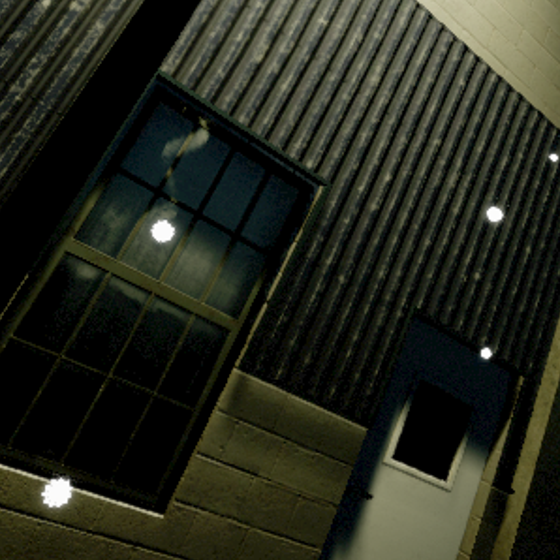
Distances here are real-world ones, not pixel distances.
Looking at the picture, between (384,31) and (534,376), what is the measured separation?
3589 mm

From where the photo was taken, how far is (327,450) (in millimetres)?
4860

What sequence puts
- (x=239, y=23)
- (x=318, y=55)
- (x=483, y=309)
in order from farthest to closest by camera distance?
(x=483, y=309), (x=318, y=55), (x=239, y=23)

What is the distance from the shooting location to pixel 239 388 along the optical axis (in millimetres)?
4516

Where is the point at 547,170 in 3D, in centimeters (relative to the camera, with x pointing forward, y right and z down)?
(582, 277, -113)

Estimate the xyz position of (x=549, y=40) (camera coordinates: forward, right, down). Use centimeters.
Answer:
(578, 288, -254)

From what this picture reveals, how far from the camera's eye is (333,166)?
473cm

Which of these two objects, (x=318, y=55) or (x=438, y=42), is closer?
(x=318, y=55)

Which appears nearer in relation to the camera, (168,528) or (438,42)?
(168,528)

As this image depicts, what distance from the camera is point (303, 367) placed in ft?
15.5

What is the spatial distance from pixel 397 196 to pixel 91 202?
7.92 feet

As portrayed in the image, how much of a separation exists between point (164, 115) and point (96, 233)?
939 mm

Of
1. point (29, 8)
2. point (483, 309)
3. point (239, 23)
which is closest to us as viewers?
point (29, 8)

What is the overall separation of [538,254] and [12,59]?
4831 millimetres

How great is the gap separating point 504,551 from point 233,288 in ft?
11.1

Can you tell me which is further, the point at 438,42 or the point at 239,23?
the point at 438,42

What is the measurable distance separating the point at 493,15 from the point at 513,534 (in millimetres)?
4790

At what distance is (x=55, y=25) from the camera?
3803 mm

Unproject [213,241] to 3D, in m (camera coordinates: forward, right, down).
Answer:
(4.51, -0.47, -0.31)

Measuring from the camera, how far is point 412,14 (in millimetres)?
4986

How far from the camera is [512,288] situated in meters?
5.66

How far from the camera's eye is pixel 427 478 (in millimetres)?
5451

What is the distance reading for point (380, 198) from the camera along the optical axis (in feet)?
16.2
